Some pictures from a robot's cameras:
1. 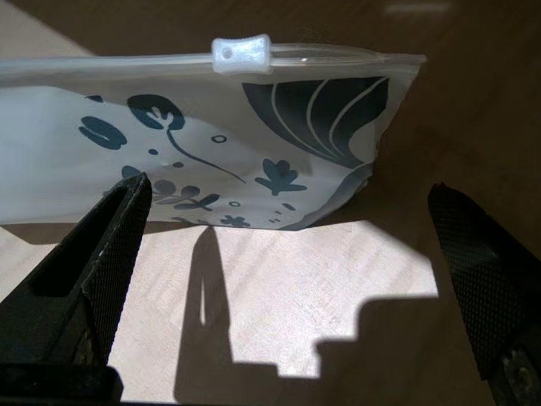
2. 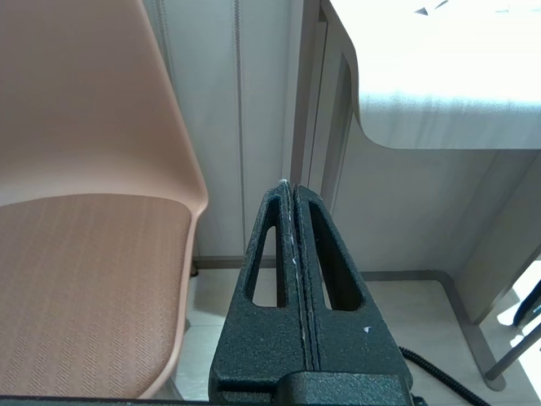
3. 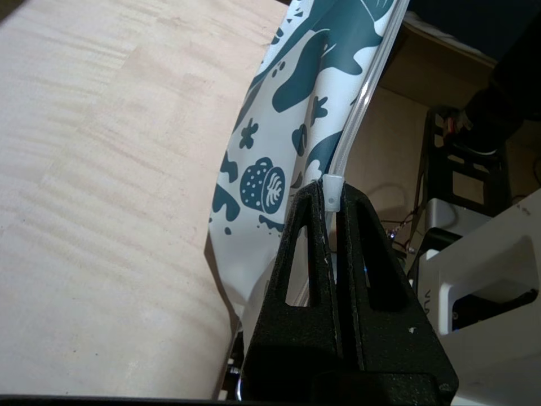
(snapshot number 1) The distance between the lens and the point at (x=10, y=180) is 134 millimetres.
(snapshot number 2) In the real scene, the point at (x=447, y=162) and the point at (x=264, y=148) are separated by 358 millimetres, point to point.
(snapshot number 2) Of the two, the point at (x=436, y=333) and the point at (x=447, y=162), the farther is the point at (x=436, y=333).
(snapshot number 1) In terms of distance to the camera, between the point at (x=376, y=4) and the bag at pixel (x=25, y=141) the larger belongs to the point at (x=376, y=4).
